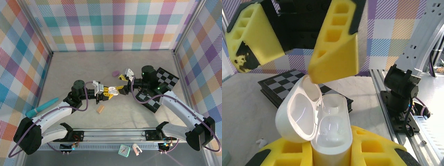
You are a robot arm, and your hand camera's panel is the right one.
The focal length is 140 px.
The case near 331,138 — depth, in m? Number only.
0.065
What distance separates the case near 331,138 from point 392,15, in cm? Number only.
68.5
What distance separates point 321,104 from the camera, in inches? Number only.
3.5
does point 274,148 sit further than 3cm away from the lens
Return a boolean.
true
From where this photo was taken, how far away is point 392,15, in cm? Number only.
60.0
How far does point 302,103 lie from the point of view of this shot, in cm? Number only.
7.7
